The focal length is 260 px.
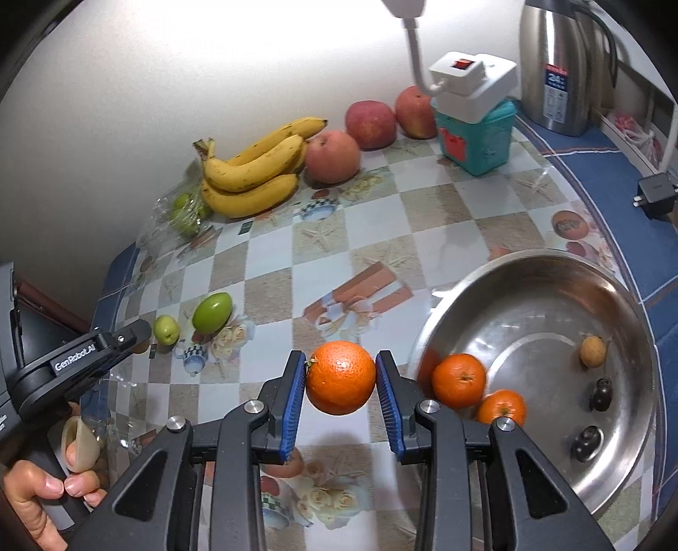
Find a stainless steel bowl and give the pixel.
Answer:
[627, 297]

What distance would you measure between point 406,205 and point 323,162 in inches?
4.44

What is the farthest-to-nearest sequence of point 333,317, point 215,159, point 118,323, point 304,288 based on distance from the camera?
1. point 118,323
2. point 215,159
3. point 304,288
4. point 333,317

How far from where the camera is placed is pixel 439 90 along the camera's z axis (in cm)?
15.3

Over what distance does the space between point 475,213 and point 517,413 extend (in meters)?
0.19

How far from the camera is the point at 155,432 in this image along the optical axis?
25.5 centimetres

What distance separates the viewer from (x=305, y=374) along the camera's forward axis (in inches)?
4.53

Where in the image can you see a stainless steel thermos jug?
(559, 68)

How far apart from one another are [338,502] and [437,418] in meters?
0.17

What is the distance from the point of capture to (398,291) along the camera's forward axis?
0.742 ft

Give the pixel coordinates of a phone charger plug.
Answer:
[655,191]

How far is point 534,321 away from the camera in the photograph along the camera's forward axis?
17.0 centimetres

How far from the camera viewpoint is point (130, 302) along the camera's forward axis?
40.0cm

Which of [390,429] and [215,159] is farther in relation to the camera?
[215,159]

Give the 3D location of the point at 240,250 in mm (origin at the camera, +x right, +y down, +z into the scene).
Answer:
(-130, -54, 326)

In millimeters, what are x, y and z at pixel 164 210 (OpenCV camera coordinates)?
(-373, -175, 450)

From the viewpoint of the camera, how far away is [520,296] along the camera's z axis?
0.18 metres

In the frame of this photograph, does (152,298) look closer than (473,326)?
No

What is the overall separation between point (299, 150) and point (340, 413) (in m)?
0.32

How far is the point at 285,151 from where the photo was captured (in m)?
0.30

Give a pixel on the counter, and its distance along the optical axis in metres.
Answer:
(424, 204), 0.256 metres
